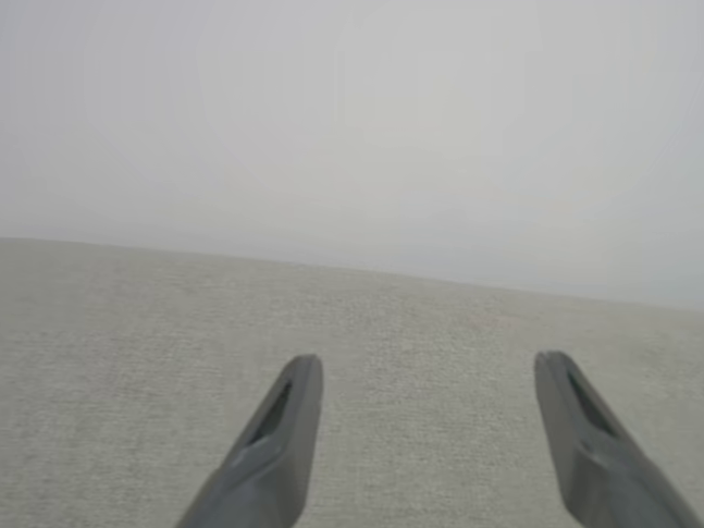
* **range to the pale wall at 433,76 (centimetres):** 48.1
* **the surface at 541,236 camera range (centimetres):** 55.3
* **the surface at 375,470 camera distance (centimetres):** 22.9
